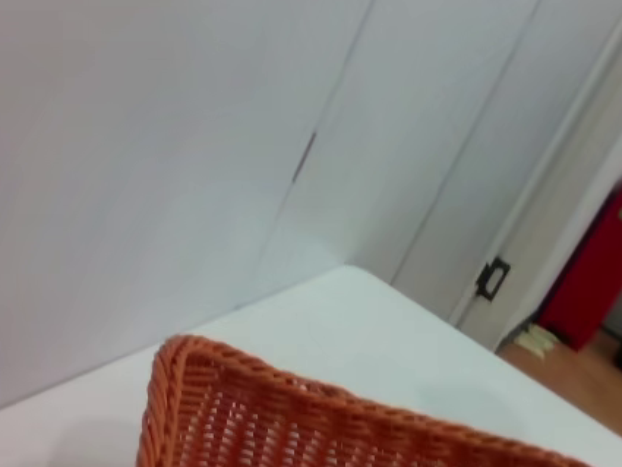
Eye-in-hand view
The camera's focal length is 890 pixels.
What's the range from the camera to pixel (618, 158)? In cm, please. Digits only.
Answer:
236.0
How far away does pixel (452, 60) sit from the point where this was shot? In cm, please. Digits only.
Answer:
80.5
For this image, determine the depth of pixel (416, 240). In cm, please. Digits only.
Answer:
106.7
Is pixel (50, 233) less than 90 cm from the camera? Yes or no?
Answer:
Yes
